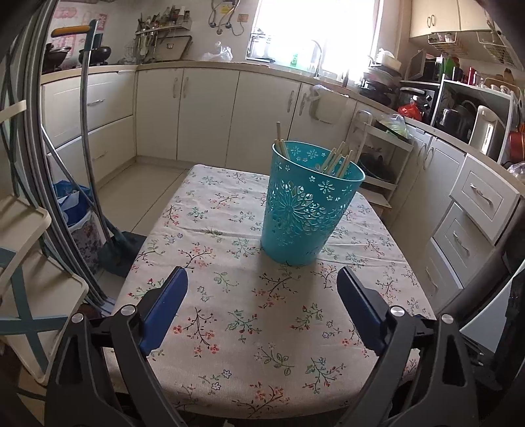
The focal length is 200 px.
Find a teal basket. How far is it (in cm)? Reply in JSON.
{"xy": [307, 202], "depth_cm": 23.3}
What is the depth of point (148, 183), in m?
1.19
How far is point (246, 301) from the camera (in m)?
0.24
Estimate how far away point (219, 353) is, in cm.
17.4
